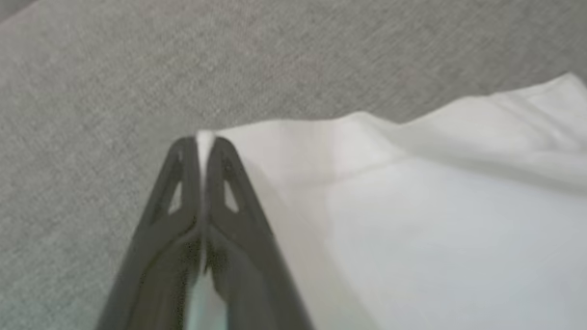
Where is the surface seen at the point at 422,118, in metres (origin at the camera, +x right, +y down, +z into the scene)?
(0.036, -0.014, 0.141)

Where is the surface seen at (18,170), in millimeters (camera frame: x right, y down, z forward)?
(-82, 2, 130)

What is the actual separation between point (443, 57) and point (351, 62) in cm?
2.7

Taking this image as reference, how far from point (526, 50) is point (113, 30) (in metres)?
0.132

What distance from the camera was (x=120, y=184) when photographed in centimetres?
12.9

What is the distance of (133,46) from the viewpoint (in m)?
0.150

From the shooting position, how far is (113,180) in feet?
0.425

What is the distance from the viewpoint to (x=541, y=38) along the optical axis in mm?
154

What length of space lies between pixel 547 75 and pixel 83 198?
0.138 metres

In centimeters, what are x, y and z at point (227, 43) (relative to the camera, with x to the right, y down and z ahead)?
(-2.1, -3.9, 14.9)

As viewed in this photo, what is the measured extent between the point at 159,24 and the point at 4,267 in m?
0.091

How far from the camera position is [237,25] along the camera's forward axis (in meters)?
0.152

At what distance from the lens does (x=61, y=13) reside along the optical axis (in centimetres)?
16.2

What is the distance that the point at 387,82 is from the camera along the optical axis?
0.479 ft

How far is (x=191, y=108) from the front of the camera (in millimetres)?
139

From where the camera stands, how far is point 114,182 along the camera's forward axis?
12.9 centimetres
